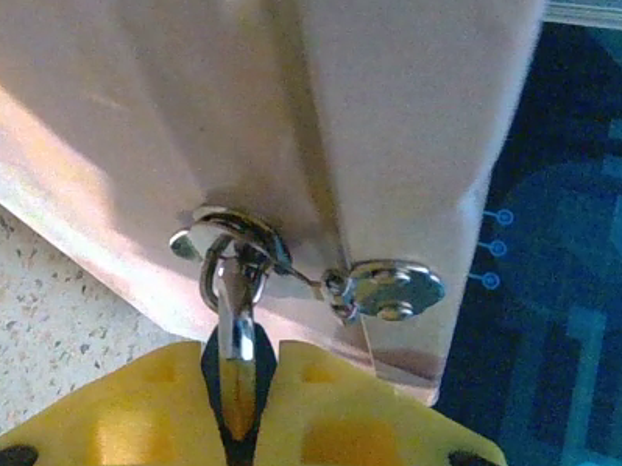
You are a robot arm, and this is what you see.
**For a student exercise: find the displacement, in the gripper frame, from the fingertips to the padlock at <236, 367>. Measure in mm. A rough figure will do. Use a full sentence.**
Measured from the fingertips in the gripper frame, the padlock at <236, 367> lies 1 millimeter to the left, 13 millimeters up and 10 millimeters back.

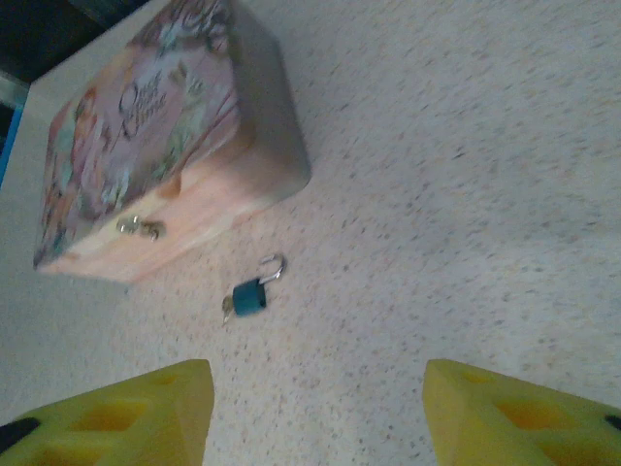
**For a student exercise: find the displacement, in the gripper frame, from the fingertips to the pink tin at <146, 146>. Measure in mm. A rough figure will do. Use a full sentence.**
Measured from the fingertips in the gripper frame, the pink tin at <146, 146> lies 124 millimeters to the left, 9 millimeters up and 209 millimeters forward.

